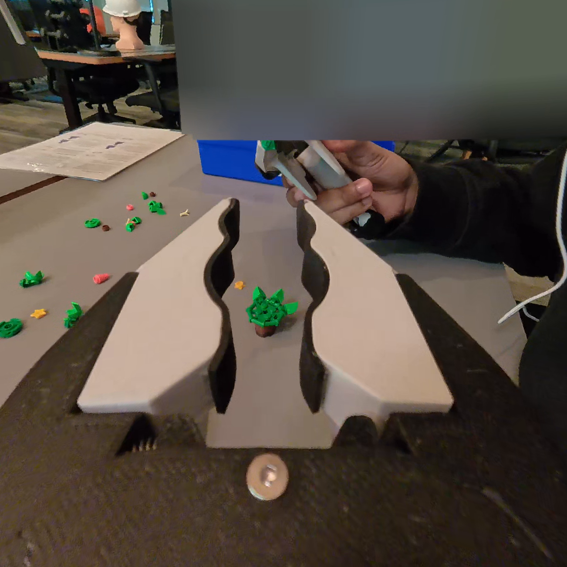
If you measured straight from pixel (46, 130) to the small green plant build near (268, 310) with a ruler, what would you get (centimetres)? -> around 357.1 centimetres
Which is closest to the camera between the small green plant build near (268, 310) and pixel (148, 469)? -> pixel (148, 469)
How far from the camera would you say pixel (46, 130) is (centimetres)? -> around 284.3 centimetres
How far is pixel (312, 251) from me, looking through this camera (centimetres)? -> around 10.3 centimetres
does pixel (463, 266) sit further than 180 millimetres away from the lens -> yep
